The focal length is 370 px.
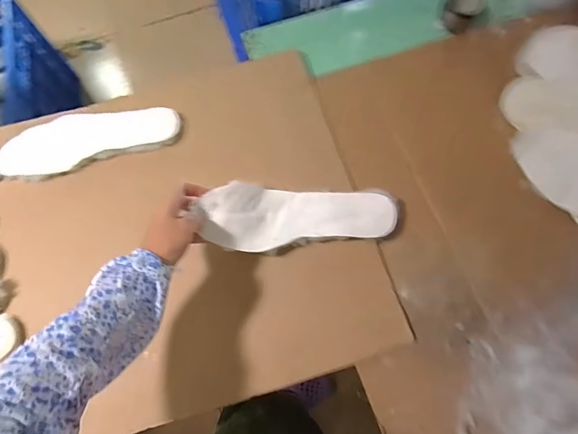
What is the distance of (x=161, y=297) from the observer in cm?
38.9

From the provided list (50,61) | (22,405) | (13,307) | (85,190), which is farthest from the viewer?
(50,61)

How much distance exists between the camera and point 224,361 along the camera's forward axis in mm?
494

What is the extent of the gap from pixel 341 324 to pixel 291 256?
0.114 metres

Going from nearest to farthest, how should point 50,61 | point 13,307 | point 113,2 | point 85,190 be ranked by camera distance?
1. point 13,307
2. point 85,190
3. point 50,61
4. point 113,2

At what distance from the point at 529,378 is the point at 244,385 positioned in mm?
356

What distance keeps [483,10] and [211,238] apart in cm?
57.5

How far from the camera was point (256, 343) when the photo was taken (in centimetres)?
49.9

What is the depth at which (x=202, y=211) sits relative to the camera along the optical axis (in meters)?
0.476

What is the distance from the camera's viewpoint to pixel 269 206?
1.697ft

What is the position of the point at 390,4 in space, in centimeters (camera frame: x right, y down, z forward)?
(18.4, -38.5, 67.2)

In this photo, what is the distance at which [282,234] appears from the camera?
50.5 centimetres

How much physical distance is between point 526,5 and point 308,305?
0.671 metres

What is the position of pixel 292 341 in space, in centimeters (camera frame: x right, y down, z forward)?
(0.5, 16.6, 49.5)

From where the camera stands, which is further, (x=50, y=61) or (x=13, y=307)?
(x=50, y=61)

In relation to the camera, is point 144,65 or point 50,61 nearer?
point 50,61

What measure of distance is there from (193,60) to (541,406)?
6.214 ft

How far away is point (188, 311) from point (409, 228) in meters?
0.332

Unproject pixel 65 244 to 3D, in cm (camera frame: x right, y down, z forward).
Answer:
(-33.3, 4.0, 55.4)

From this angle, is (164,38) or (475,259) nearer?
(475,259)

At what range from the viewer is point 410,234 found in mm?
532

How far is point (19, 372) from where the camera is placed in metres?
0.291

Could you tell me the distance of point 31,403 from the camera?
284 mm
